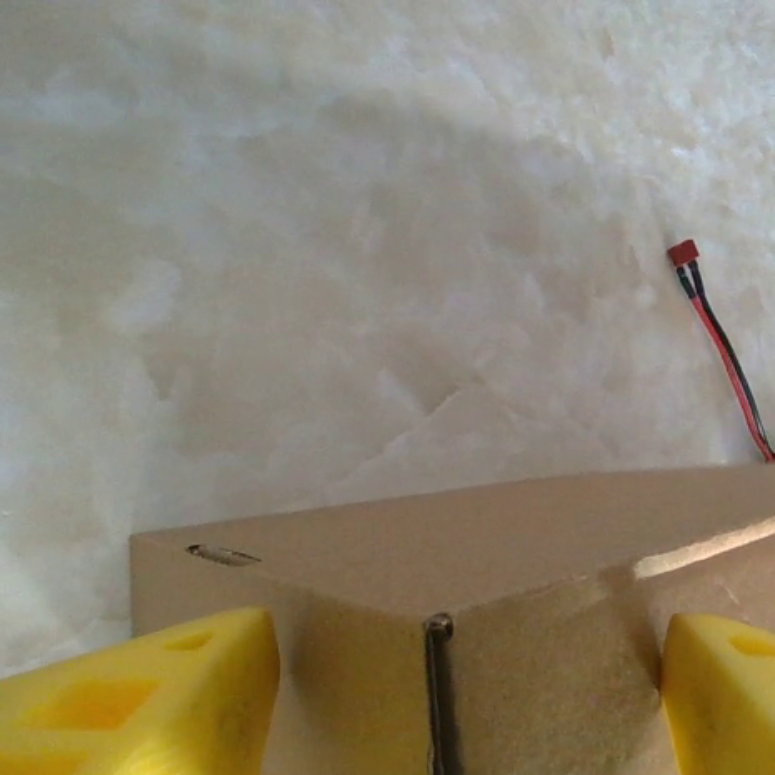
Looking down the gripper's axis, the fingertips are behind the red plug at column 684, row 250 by 28.0 centimetres.
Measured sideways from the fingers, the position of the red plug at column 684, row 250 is 11.4 centimetres right.
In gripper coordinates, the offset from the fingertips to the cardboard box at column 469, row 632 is 0.0 centimetres left, 1.7 centimetres up and 1.4 centimetres back.
